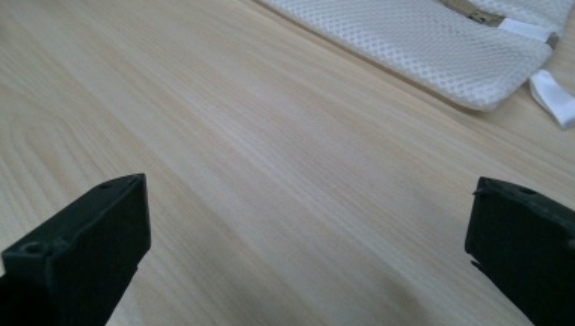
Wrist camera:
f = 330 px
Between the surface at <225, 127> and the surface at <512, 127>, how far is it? 5 inches
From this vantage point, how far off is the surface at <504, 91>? 6 inches
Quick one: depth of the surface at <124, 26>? 8 inches
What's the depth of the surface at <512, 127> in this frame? 6 inches
